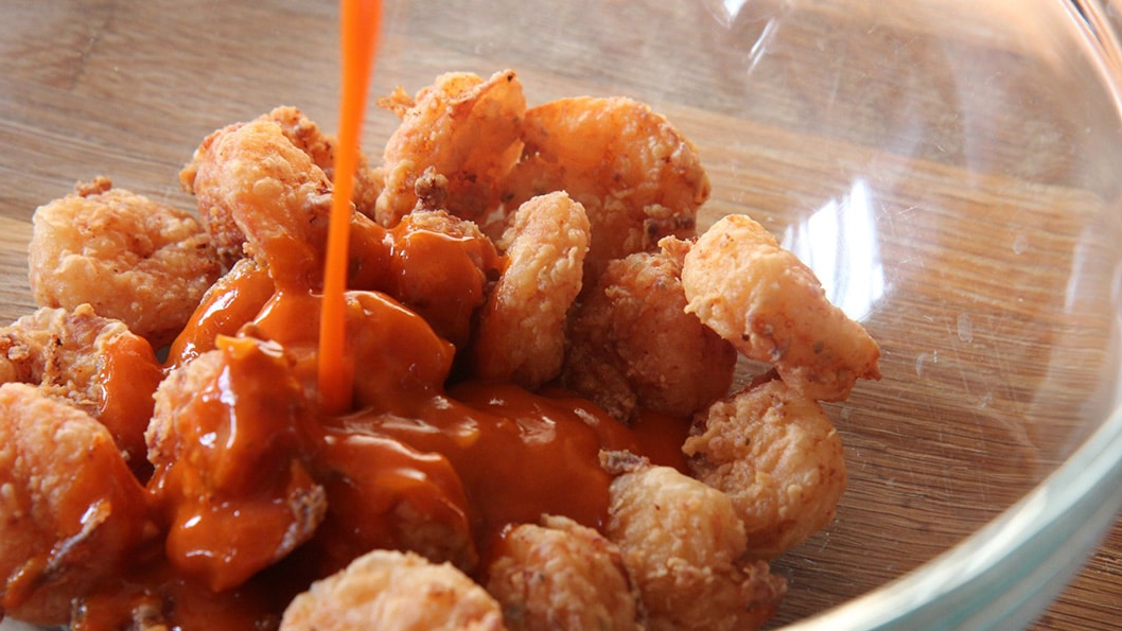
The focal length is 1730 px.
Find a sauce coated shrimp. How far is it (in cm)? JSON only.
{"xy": [57, 369], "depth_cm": 35.1}
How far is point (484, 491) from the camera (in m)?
0.329
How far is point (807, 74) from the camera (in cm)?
44.4
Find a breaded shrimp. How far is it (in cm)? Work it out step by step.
Pixel: (234, 462)
Opposite edges: (231, 338), (231, 586)
Span in the image = 586 - 338 = 248 px
Real span ≈ 4.5 cm
Depth = focal length * real span / span in the image = 1730 * 4.5 / 248 = 31.4 cm
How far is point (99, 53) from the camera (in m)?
0.457
